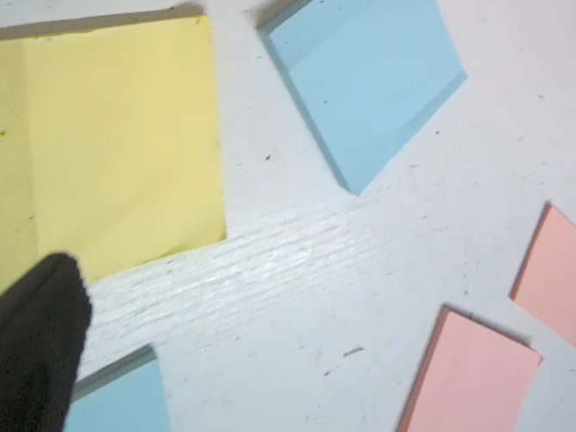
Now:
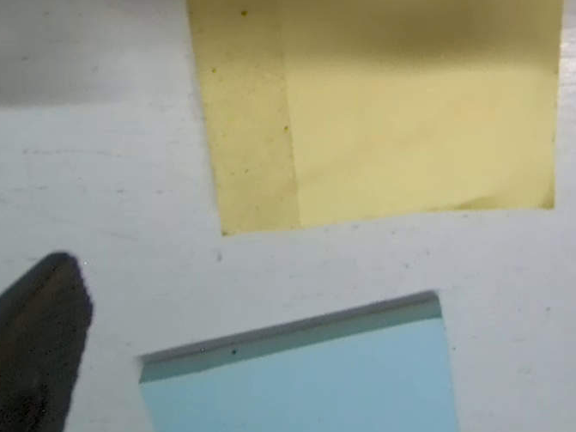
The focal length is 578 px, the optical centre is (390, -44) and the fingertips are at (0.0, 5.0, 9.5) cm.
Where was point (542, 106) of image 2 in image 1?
[212, 171]
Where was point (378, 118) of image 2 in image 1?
[101, 199]
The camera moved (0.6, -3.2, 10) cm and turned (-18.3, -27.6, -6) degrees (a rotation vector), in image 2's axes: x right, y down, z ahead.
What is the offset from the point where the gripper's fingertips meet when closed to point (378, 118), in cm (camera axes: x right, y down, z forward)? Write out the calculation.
In image 1: (101, 199)
Lens distortion: small
Corrected for the turn = (101, 199) rotated by (18.3, 27.6, 6) degrees = (400, -28)
Shift in y = -28 − 118 = -146 px
Pixels from centre = -28 − (-44) = 16 px
Depth = (focal length × move down − pixels from centre × move ahead) ÷ shift = (578 × (-3.2) − 16 × 10) ÷ (-146) = (-1849.6 − 160) ÷ (-146) = -2009.6 ÷ (-146) = 13.8 cm
Right of the camera ≈ -0.3 cm
Down from the camera ≈ 3.6 cm
From the fingertips = (right, down, depth) − fingertips = (-0.3, 3.6, 13.8) − (0.0, 5.0, 9.5) = (-0.3, -1.4, 4.3) cm
Is that point where the fingertips would close? no
